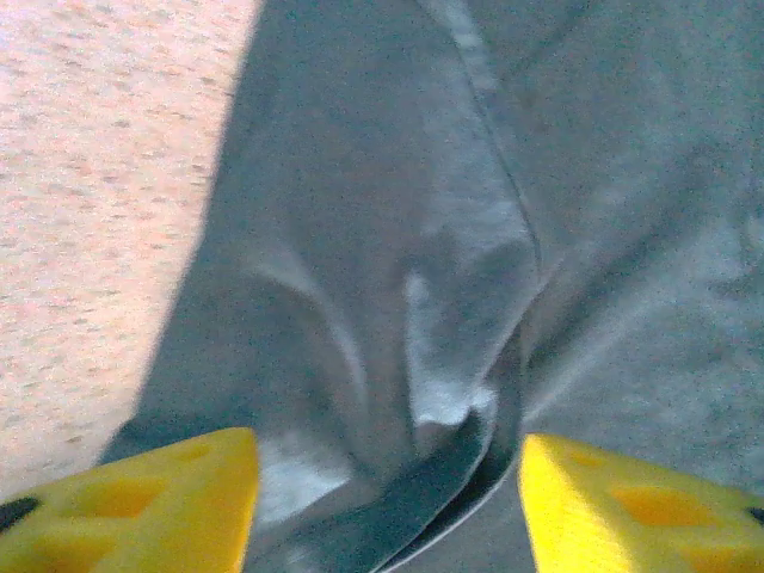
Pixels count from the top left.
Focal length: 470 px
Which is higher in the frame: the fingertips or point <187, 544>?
the fingertips
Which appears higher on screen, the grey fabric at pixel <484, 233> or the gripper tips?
the grey fabric at pixel <484, 233>
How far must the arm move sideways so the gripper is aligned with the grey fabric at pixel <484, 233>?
right by 0.041m
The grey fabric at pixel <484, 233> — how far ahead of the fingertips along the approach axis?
0.123m
